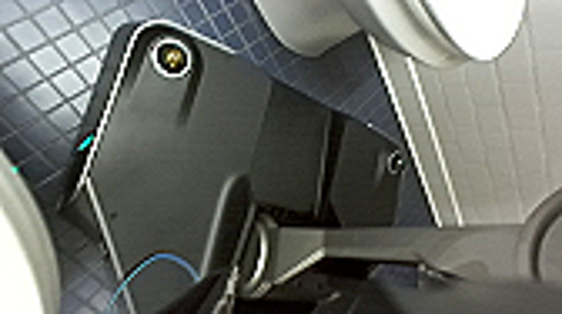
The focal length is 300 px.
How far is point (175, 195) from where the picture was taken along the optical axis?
1.461ft

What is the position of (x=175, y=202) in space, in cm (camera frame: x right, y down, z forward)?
(-14.9, 5.4, 44.4)

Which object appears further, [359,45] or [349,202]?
[359,45]

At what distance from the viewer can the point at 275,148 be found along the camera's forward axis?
58.4cm

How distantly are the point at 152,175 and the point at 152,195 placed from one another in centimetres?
2.9

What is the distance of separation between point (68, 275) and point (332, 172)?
61.6 cm

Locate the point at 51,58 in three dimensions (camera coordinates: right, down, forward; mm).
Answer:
(-449, -214, 596)

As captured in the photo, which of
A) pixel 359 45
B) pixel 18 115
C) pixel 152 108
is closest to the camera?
pixel 152 108

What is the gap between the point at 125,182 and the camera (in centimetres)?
41.1

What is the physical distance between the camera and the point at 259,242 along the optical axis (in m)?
0.45

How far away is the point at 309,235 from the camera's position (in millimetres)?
394

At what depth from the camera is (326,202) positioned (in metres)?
0.63

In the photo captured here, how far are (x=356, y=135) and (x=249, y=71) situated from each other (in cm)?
28.4

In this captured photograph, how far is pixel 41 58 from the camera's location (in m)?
0.59

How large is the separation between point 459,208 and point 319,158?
3.143 ft

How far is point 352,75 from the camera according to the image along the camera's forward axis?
40.25 inches

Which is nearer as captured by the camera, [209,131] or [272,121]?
[209,131]

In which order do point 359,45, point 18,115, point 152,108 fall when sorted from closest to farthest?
point 152,108 < point 18,115 < point 359,45

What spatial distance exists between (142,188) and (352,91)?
814 millimetres

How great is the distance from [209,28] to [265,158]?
40.5 cm

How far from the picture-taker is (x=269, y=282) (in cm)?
42.6

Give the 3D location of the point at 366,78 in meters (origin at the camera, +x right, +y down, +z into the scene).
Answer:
(0.317, -0.308, 1.060)

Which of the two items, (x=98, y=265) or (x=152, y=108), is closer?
(x=152, y=108)
